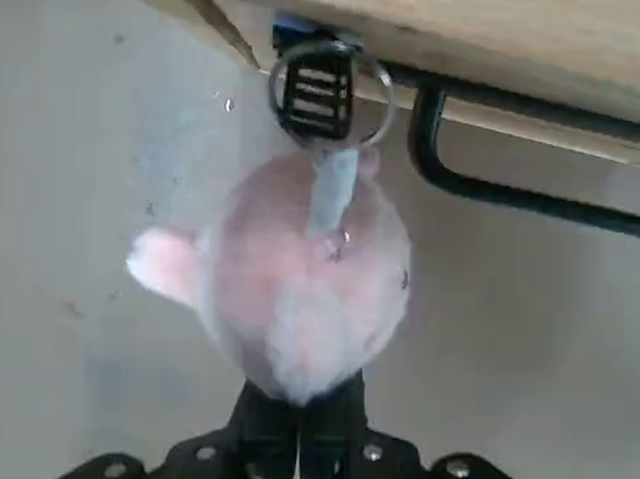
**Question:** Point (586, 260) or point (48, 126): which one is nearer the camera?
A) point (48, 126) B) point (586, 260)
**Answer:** A)

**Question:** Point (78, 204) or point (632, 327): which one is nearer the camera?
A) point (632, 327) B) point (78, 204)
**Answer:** B)

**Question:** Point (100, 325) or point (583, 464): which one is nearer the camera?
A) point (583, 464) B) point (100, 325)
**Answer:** B)

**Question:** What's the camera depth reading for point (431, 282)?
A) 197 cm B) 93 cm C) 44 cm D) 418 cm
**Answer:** C)

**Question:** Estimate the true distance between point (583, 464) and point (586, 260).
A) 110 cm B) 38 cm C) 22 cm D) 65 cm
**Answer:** C)

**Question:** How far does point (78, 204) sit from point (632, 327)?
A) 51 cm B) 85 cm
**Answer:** A)

